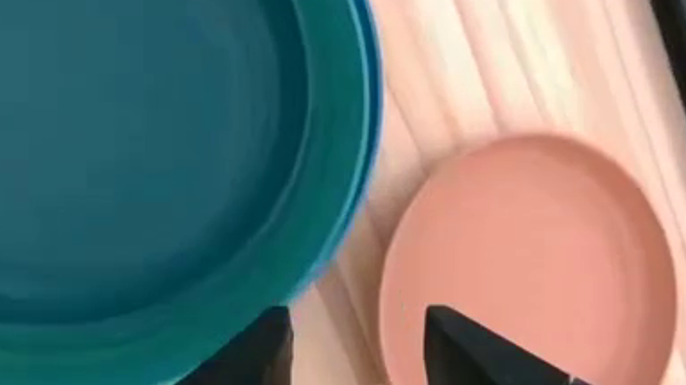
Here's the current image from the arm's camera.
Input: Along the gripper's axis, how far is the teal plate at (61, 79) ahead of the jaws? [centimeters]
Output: 14 centimeters
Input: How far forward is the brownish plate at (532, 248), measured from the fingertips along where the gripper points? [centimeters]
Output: 21 centimeters
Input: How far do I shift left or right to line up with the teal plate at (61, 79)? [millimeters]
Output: 111 millimeters left
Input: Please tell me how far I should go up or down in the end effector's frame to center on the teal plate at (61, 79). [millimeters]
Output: 29 millimeters up
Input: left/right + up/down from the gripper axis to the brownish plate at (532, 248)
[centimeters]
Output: 11 centimeters right and 7 centimeters down
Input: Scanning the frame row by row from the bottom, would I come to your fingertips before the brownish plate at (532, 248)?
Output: yes
